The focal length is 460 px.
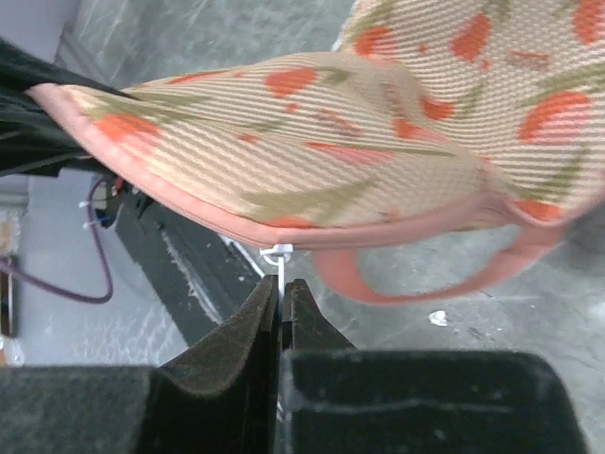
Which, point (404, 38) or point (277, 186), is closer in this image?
point (277, 186)

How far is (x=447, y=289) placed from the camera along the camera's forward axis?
257mm

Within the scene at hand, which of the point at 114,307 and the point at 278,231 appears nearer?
the point at 278,231

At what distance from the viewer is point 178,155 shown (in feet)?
0.47

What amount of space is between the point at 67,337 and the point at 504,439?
71.1 centimetres

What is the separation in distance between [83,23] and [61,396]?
74.6cm

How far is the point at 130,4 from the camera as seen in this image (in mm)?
545

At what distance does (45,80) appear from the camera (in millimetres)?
156

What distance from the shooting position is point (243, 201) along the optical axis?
14.2 centimetres

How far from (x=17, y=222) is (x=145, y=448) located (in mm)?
905

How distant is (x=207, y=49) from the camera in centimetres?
43.1

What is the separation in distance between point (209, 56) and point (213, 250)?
0.18 metres

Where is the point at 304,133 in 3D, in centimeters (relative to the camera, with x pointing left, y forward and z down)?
(-0.1, 16.4, -3.3)

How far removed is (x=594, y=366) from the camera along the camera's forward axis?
8.17 inches

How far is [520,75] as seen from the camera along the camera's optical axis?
0.21 meters

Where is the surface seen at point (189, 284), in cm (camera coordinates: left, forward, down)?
(10.5, 42.6, 5.4)

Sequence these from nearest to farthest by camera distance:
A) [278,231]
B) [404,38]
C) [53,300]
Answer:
[278,231]
[404,38]
[53,300]

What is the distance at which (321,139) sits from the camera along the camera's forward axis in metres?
0.16

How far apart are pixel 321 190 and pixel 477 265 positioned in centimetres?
13.7

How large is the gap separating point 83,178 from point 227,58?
1.054 ft

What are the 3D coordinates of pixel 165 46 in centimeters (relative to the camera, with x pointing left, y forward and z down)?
(14.5, 48.6, -19.1)

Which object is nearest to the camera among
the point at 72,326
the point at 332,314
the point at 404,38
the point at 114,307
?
the point at 404,38

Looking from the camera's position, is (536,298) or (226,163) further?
(536,298)
